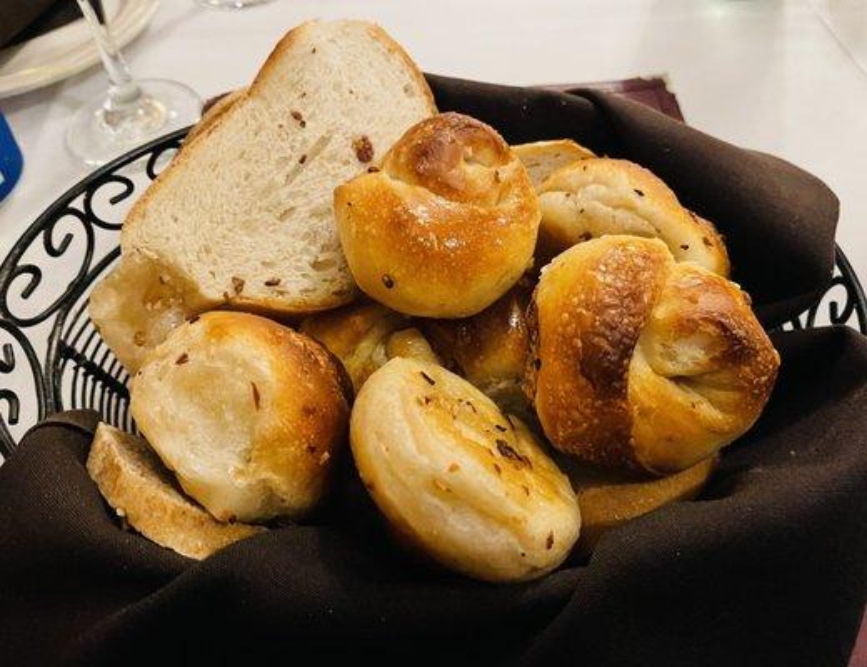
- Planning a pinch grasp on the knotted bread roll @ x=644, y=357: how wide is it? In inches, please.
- Around 3 inches.
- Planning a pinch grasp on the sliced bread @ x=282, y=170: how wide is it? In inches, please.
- Around 3 inches.
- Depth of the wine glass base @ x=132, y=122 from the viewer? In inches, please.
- Around 28 inches.
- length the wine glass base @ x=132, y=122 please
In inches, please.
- Around 3 inches.
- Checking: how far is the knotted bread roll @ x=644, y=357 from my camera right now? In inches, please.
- Around 16 inches.
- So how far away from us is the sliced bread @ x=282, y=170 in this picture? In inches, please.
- Around 19 inches.
